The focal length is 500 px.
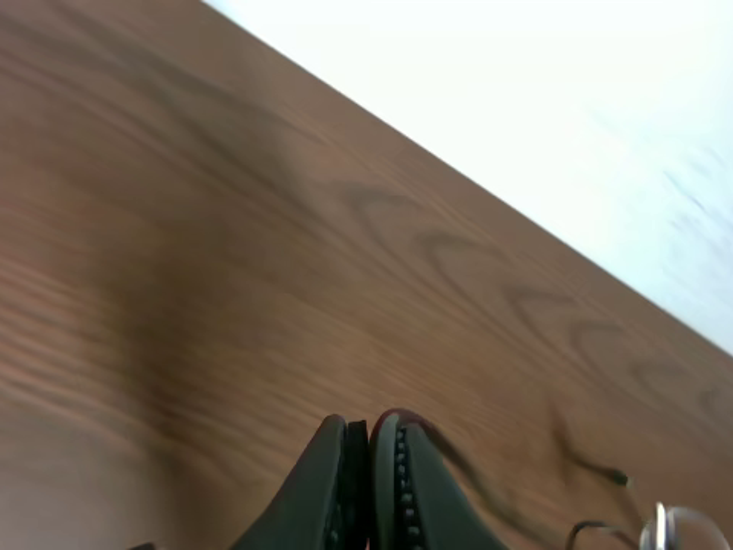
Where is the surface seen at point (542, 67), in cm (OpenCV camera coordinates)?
(14.2, -16.6, 39.5)

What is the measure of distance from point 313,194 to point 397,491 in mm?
370

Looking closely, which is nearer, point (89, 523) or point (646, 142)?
point (89, 523)

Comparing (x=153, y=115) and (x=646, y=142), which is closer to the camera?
(x=153, y=115)

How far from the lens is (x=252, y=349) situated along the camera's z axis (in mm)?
366

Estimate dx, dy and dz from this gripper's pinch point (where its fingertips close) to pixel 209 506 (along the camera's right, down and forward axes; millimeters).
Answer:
(-102, 116, 226)

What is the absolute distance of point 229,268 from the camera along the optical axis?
1.232 feet

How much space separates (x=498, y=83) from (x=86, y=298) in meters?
0.357

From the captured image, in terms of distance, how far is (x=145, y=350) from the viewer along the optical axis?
13.03 inches

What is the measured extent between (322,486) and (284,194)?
0.365 metres

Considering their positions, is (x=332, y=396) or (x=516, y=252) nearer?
(x=332, y=396)

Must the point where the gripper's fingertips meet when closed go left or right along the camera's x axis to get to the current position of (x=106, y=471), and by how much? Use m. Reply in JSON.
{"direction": "left", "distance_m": 0.158}

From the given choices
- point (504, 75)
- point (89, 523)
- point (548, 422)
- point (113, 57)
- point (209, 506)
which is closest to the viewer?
point (89, 523)

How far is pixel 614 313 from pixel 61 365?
55.7cm

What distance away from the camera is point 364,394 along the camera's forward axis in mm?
397

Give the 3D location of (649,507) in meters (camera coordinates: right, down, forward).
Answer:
(0.301, 0.247, 0.517)

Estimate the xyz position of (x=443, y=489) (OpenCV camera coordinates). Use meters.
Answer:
(0.011, 0.029, 0.068)

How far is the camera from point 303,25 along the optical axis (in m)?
0.425

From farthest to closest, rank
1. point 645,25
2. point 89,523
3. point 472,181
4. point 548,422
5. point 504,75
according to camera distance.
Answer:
point 472,181
point 548,422
point 504,75
point 645,25
point 89,523

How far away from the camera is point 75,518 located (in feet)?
0.941

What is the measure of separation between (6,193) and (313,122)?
0.242 m

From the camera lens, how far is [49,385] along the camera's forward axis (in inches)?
11.80

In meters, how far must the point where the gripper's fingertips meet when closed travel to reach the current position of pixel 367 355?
0.316

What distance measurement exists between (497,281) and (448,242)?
0.068 m

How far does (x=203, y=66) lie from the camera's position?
41.4 cm

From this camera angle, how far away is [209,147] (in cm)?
39.6

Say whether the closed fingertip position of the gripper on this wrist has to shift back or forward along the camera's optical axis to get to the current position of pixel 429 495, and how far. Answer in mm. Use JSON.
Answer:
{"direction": "back", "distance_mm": 29}
